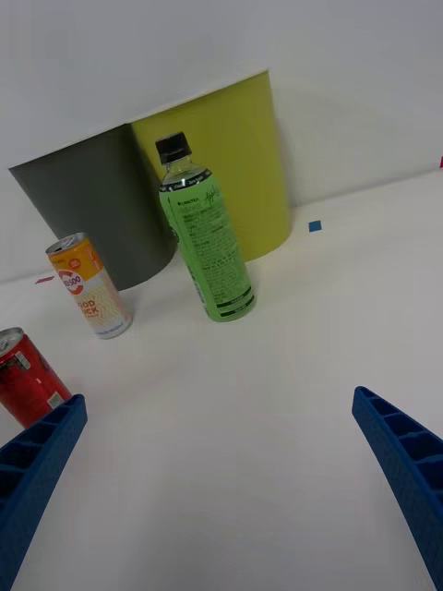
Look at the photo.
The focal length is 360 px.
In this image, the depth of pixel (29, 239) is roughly 77cm.
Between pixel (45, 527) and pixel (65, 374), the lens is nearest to pixel (45, 527).
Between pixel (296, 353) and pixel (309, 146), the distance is 41cm.
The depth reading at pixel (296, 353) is 35cm.
